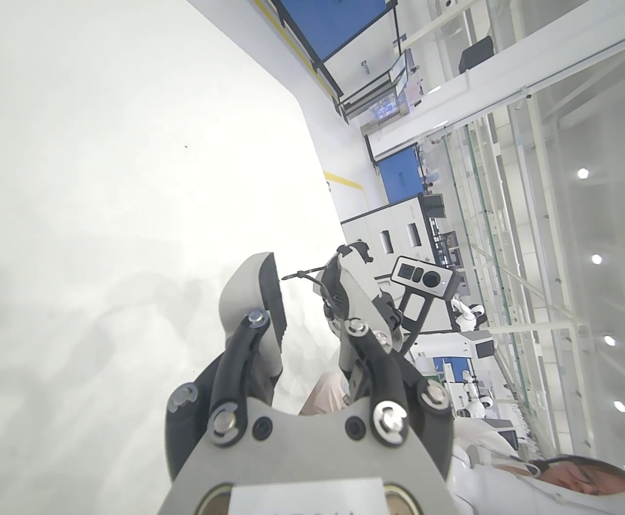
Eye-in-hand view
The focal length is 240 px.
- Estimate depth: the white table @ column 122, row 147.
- Roughly 0.19 metres
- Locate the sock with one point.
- The camera can't see the sock from here.
